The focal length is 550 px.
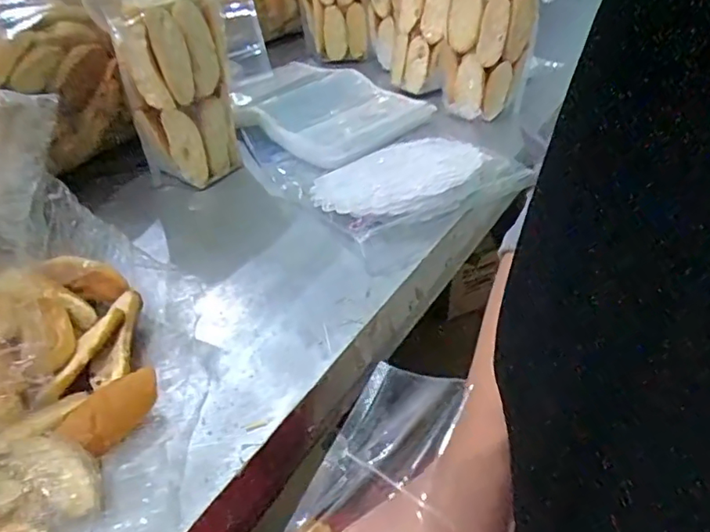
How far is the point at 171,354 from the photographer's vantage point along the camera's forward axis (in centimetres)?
43.8

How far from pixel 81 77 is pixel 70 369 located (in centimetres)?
35.3

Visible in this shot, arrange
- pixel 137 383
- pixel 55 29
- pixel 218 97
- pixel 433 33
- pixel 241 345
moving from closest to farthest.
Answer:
pixel 137 383 < pixel 241 345 < pixel 55 29 < pixel 218 97 < pixel 433 33

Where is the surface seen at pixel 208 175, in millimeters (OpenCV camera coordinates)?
(-175, -109, 667)

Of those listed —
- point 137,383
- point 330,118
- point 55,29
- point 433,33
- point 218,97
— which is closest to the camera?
point 137,383

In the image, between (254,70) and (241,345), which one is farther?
(254,70)

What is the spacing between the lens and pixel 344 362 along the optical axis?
1.478 feet

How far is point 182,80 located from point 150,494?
423 mm

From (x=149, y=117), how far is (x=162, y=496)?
0.41m

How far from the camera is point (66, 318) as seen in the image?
445 millimetres

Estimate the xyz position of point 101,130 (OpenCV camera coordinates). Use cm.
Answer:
(-28.8, -15.5, 63.9)

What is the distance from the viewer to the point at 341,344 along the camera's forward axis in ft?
1.50

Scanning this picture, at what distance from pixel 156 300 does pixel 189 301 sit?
0.03m

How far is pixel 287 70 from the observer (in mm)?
884

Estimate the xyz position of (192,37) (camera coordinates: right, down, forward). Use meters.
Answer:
(-0.171, -0.240, 0.586)

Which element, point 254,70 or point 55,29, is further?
point 254,70

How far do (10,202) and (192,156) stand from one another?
24.6 centimetres

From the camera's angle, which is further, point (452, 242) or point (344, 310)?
point (452, 242)

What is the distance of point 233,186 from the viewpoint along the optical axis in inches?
26.02

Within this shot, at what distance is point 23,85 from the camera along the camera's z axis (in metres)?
0.54

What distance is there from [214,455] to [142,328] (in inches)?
5.49

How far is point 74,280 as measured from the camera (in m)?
0.46

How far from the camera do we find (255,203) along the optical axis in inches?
24.87
